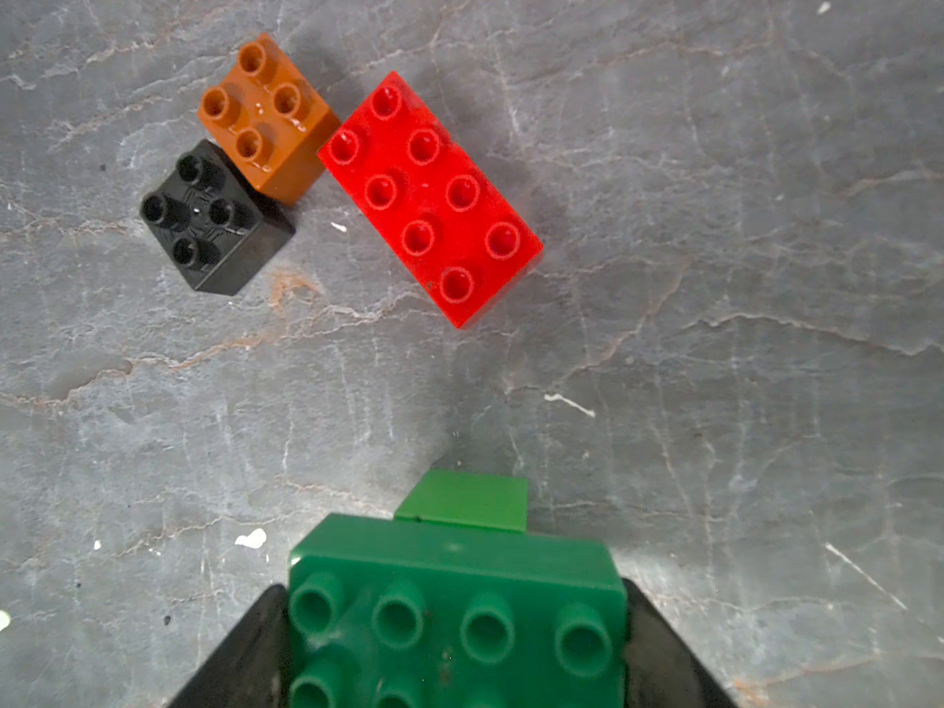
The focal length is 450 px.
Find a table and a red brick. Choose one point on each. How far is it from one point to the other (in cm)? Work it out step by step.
Table: pixel (796, 363), depth ≈ 12.7 cm
Red brick: pixel (432, 196), depth ≈ 12.6 cm
Offset in the image plane ≈ 11.0 cm
Depth offset = 12.7 − 12.6 = 0.1 cm
Distance = √(offset in the image plane² + depth offset²) = √(11.0² + 0.1²) = 11.0 cm
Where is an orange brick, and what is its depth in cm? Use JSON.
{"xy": [265, 115], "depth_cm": 13.5}
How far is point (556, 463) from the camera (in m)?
0.139
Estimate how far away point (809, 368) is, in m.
0.126
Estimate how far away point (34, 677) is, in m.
0.176
